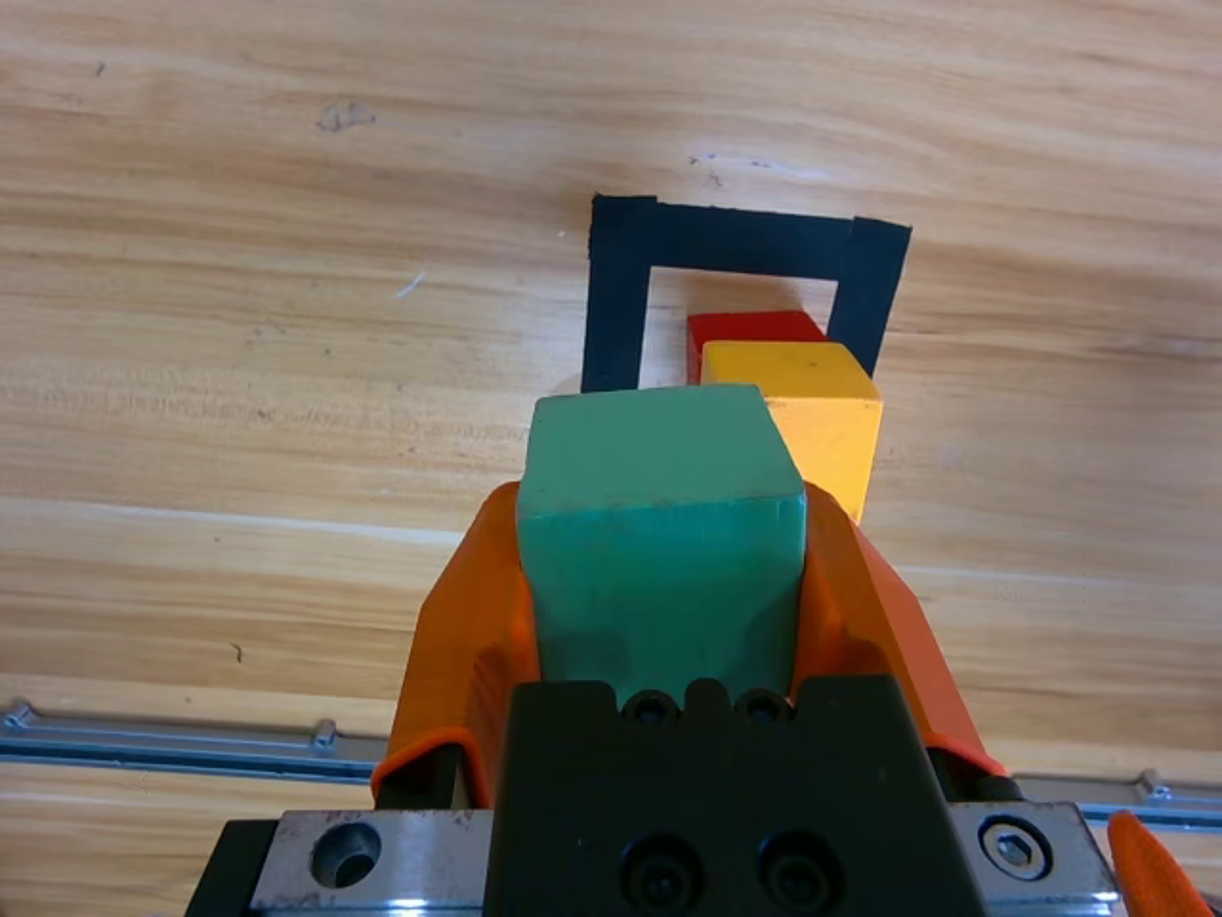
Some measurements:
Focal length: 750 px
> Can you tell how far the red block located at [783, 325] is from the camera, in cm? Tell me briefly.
Estimated at 24.1 centimeters.
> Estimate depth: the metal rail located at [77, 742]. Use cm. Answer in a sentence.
It's roughly 33.0 centimeters from the lens.
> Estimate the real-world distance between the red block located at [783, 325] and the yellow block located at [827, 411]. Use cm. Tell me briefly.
Best guess: 6.6 centimeters.
